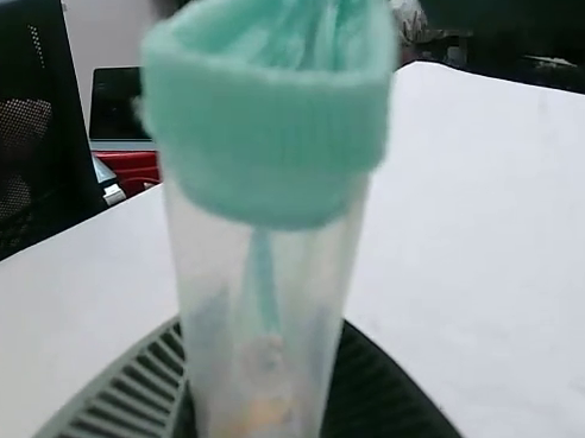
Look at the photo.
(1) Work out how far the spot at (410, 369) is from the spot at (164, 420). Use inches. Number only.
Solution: 9.8
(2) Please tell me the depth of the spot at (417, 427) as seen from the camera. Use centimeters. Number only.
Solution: 8.8
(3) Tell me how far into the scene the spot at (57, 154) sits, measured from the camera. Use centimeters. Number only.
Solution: 64.4
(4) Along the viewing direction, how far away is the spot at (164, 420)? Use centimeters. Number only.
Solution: 8.8
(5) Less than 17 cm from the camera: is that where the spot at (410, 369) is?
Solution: no
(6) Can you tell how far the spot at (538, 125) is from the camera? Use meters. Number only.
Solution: 0.552
